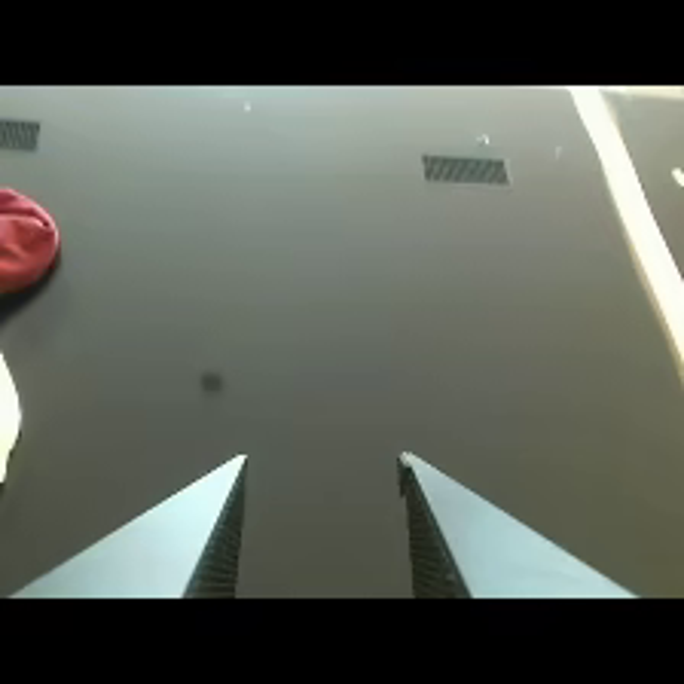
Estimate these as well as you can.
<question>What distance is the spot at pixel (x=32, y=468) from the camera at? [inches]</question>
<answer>22.5 inches</answer>
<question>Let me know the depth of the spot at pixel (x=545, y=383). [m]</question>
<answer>0.663 metres</answer>
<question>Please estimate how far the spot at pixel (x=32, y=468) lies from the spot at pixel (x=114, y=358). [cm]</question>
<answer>11.8 centimetres</answer>
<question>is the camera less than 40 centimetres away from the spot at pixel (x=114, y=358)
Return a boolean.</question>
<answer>false</answer>
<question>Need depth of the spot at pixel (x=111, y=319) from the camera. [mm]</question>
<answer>663 millimetres</answer>
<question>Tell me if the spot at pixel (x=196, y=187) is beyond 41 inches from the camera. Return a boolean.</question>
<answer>false</answer>
